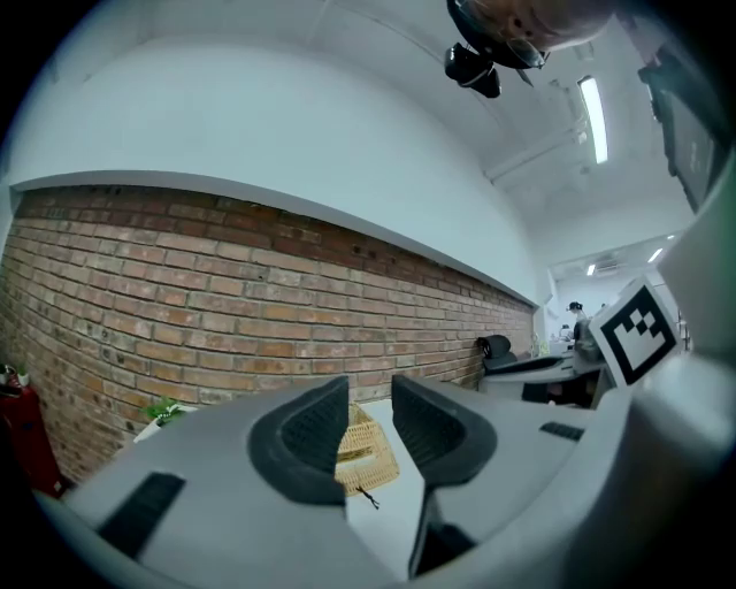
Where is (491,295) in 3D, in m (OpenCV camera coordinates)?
(1.063, 0.013, 1.325)

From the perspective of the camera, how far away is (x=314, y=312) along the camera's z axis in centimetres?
58.0

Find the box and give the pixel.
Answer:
(366, 456)

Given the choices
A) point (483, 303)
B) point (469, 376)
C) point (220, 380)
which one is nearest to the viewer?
point (220, 380)

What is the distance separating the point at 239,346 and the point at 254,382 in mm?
119

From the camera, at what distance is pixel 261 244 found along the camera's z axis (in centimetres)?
52.1

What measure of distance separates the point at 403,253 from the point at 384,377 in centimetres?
57.9

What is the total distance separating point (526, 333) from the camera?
1.888m

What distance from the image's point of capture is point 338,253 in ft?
2.170

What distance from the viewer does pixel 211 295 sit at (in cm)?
42.1

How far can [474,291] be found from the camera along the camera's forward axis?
3.795 ft

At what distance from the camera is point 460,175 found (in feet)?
3.653

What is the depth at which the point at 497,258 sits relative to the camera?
1187mm

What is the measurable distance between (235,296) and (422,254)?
798 millimetres

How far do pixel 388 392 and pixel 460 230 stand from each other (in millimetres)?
940

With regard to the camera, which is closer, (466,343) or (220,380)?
(220,380)

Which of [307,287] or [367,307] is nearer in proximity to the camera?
[307,287]

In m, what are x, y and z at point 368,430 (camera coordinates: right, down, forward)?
(0.000, 0.285, 0.306)
